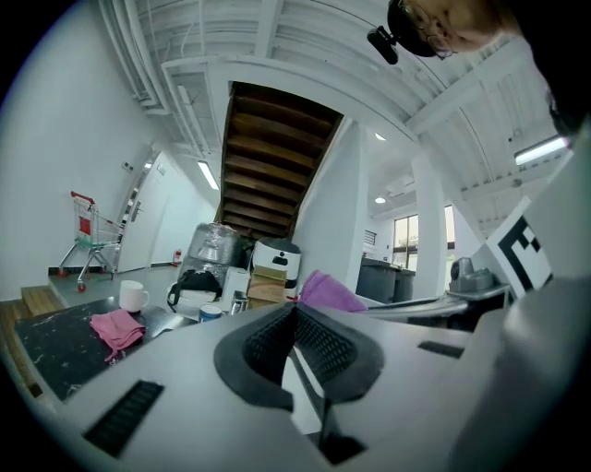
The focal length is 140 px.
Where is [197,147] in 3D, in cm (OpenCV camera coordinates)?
(-163.1, -146.0, 181.6)

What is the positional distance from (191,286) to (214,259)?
0.44m

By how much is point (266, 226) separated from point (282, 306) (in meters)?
2.52

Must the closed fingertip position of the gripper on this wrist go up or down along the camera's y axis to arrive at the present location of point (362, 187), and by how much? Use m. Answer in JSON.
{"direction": "up", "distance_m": 0.422}

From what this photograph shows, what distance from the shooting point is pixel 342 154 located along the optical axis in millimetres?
1406

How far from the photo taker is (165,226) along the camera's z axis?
7.608 ft

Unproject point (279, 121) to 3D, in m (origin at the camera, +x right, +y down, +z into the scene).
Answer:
(-0.181, -1.341, 1.360)

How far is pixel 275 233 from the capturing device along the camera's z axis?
2586 millimetres

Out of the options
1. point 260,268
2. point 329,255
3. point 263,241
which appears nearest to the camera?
point 329,255

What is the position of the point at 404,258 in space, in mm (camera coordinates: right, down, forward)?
(5326, 1160, 5722)

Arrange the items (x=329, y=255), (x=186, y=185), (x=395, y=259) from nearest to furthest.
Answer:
(x=329, y=255), (x=186, y=185), (x=395, y=259)

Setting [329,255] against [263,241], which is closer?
[329,255]

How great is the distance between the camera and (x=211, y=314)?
37.6 centimetres

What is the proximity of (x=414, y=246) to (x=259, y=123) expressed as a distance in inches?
296.34

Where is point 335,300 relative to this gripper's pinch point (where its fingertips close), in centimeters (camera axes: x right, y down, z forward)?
(3.4, 1.4, 2.2)

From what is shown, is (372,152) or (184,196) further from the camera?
(372,152)

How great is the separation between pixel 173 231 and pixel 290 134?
10.598ft

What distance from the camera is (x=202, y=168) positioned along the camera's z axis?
235.1cm

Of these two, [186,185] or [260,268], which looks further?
[186,185]

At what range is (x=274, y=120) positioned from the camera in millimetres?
1356

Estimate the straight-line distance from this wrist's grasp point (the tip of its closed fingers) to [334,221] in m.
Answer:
1.18

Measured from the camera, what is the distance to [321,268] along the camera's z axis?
122.9 cm

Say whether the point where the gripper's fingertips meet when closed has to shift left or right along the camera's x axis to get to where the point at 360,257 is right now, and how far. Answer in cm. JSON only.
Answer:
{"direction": "right", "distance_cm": 44.5}

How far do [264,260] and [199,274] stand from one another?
2.068 ft

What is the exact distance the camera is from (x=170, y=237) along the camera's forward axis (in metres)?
2.56

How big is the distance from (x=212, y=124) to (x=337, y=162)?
1.97m

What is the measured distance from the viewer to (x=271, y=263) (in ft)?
4.57
